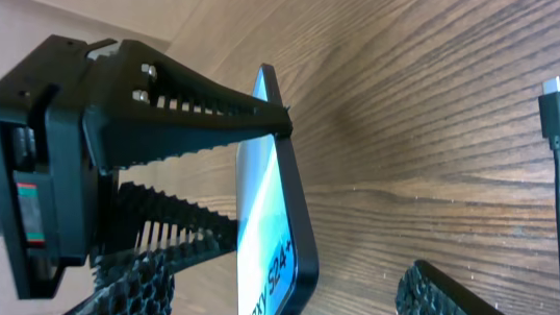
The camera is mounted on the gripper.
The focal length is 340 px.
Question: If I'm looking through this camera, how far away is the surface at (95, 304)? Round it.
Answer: 7 centimetres

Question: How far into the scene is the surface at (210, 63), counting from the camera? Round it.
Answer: 56 centimetres

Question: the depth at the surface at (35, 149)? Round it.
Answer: 11 centimetres

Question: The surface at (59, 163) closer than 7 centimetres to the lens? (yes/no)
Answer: no

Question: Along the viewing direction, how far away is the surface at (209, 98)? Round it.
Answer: 15 centimetres

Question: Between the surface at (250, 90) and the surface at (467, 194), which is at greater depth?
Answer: the surface at (250, 90)

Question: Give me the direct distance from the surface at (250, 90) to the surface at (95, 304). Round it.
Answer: 37 centimetres

